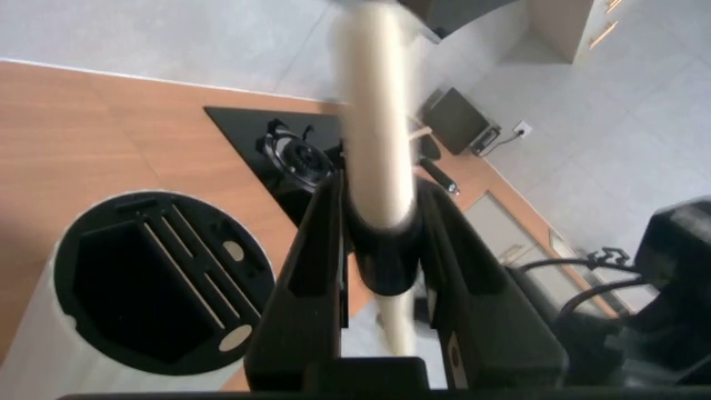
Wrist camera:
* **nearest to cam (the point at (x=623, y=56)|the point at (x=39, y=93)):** the point at (x=39, y=93)
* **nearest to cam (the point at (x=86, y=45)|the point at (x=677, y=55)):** the point at (x=86, y=45)
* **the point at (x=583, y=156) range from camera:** 179 centimeters
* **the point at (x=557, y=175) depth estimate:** 186 centimeters
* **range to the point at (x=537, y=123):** 187 centimeters
